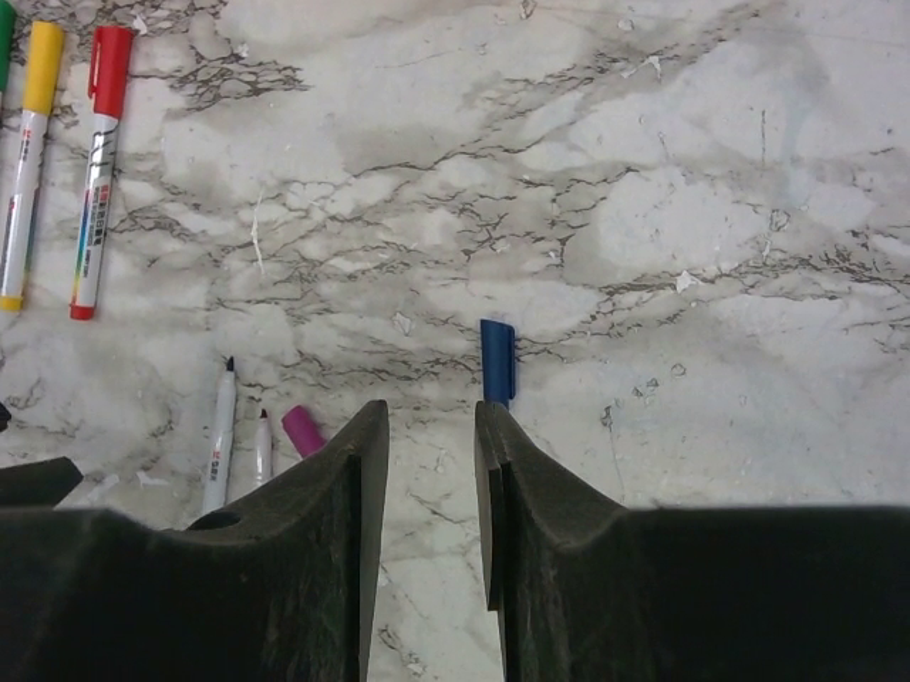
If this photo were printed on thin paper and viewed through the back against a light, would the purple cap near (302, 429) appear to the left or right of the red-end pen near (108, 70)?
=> left
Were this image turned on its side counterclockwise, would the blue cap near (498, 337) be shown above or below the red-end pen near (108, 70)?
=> above
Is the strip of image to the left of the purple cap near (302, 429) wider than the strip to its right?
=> no
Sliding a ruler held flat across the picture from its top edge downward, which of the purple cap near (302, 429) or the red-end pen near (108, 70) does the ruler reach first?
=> the red-end pen
